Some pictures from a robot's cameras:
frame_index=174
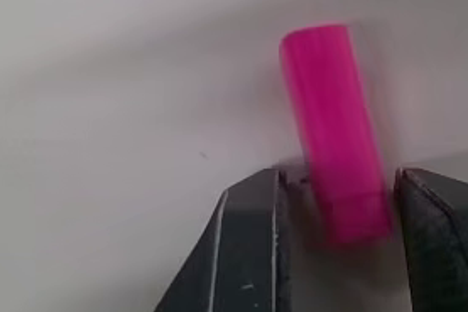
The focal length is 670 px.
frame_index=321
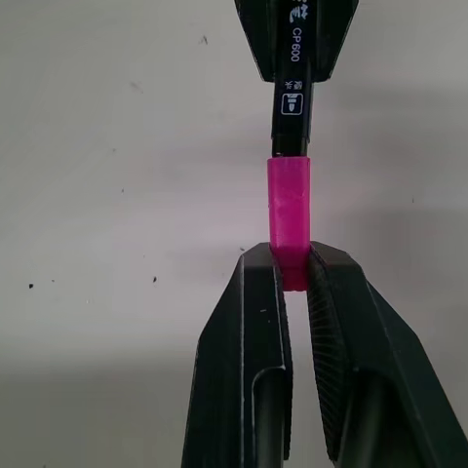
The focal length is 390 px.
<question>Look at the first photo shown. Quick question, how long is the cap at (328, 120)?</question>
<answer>About 0.030 metres, I think.</answer>
